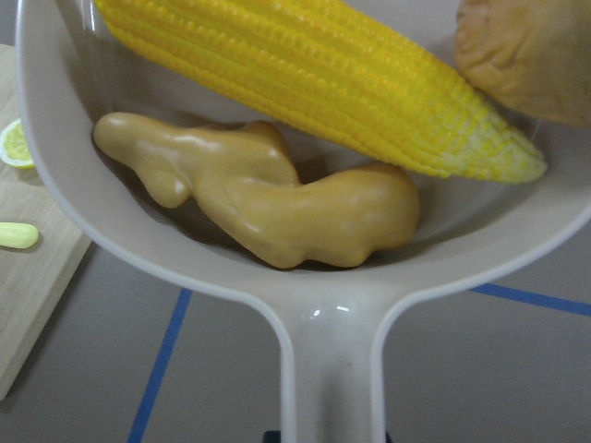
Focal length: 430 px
real distance the corn at 314,84 to the ginger at 277,198 (mm): 44
farther target (the point at 409,184, the point at 30,198): point at 30,198
depth at the ginger at 277,198 (mm): 161
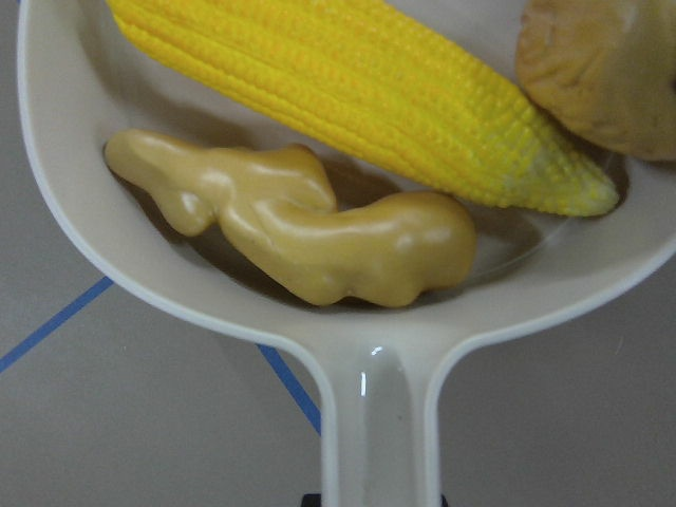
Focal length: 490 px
real distance the tan ginger root at 305,222 to the point at 211,147 (mm): 59
farther target (the tan ginger root at 305,222, the point at 541,454): point at 541,454
depth at the yellow corn cob at 359,95 (mm): 158
